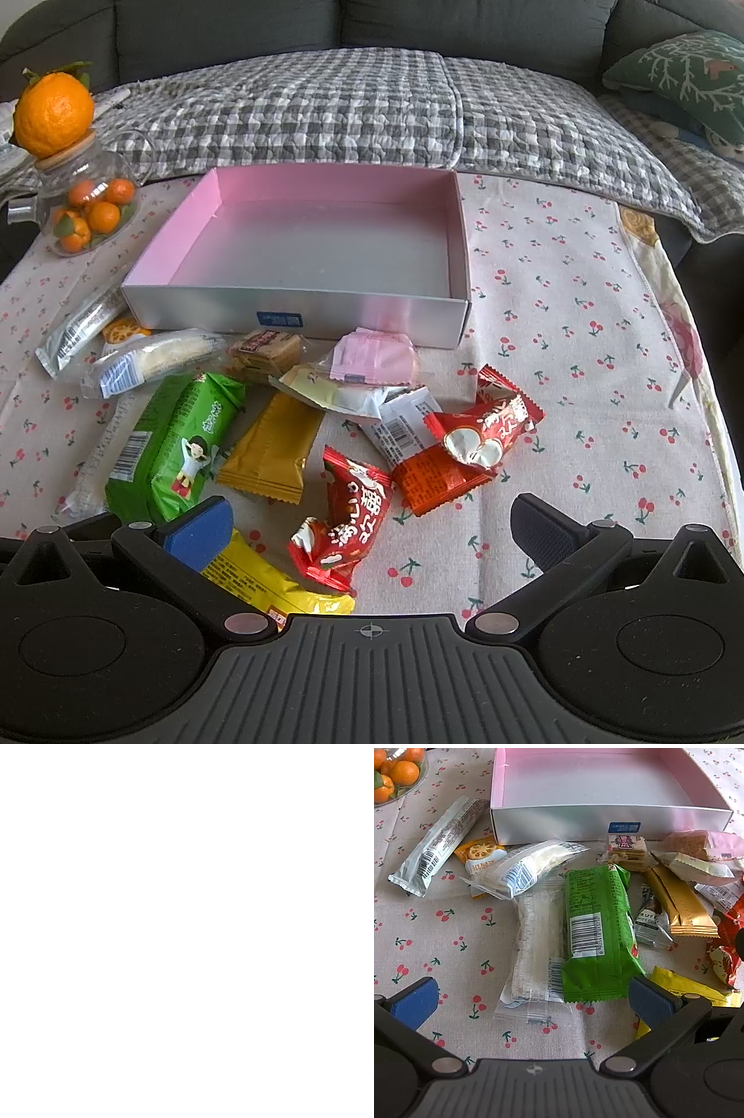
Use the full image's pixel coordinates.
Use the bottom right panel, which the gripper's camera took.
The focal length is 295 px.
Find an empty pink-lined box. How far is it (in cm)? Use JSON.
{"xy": [611, 822], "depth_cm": 26.1}
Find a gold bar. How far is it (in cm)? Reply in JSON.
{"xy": [682, 903], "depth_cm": 19.8}
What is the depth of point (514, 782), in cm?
34.9
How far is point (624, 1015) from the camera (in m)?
0.196
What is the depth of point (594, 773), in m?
0.354
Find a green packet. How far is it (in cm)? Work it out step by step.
Position in the image: (595, 930)
Edges: (567, 937), (633, 928)
Span in pixels = √((633 - 567)² + (937 - 928)²) = 67 px
True span ≈ 4.5 cm
Depth = focal length · true span / span in pixels = 295 · 4.5 / 67 = 19.8 cm
